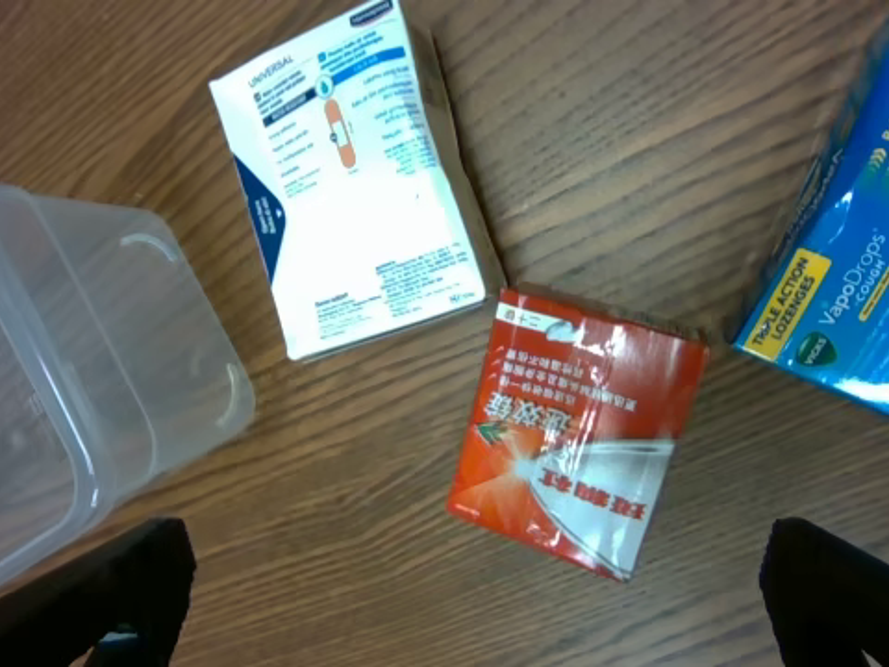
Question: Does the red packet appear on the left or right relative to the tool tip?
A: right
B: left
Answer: A

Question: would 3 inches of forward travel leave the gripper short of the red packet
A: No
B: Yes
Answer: B

